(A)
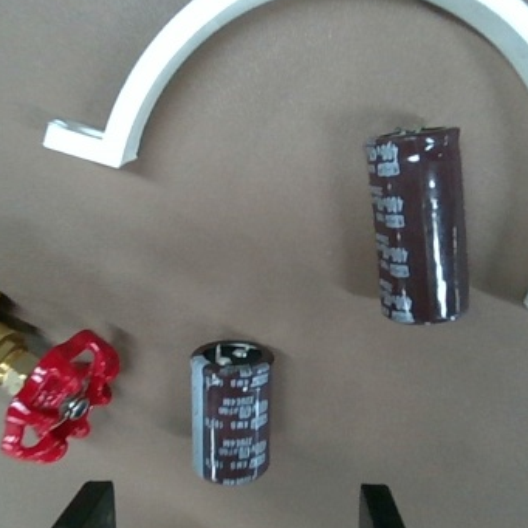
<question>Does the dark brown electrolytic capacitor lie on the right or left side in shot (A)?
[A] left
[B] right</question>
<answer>B</answer>
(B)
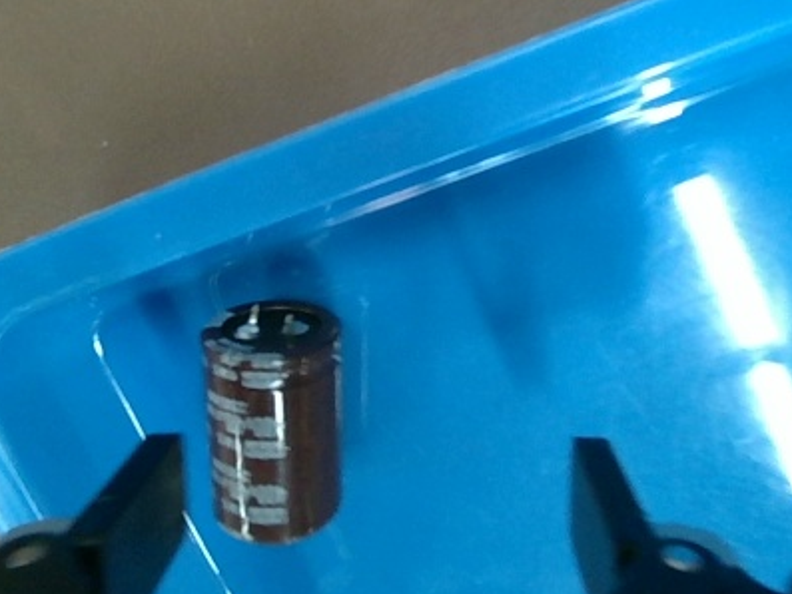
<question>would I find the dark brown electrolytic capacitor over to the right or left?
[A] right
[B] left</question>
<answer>B</answer>
